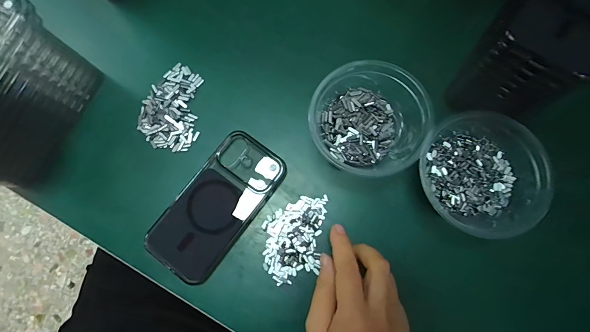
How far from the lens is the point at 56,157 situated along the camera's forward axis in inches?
13.13

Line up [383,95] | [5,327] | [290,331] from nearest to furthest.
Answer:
[290,331] → [383,95] → [5,327]

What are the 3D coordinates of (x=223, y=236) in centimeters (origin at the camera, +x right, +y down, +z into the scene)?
(-6.9, 6.9, 30.5)

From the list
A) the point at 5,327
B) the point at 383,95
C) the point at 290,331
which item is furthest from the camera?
the point at 5,327

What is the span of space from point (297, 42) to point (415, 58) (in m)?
0.160

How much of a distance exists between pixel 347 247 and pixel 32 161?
330 mm

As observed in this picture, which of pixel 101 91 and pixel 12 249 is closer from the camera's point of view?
pixel 101 91

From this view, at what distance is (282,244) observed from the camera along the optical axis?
12.20 inches

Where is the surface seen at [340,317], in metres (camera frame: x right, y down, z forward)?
(0.036, 0.117, 0.241)

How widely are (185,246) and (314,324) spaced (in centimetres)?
14.0

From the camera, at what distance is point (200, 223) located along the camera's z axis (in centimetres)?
30.8

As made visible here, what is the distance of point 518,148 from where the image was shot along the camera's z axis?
290 millimetres

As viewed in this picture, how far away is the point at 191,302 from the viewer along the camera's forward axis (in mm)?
308

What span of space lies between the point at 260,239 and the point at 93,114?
0.235 metres

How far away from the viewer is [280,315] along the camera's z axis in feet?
0.972

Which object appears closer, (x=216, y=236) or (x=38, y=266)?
(x=216, y=236)

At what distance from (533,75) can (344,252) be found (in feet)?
0.694

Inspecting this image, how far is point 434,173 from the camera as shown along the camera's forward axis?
0.301 m

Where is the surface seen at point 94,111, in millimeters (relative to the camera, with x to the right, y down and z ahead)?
(-225, -61, 350)

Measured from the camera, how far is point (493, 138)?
12.04 inches

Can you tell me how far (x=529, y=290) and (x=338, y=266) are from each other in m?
0.138

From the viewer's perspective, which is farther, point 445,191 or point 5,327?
point 5,327

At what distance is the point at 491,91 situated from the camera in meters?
0.285
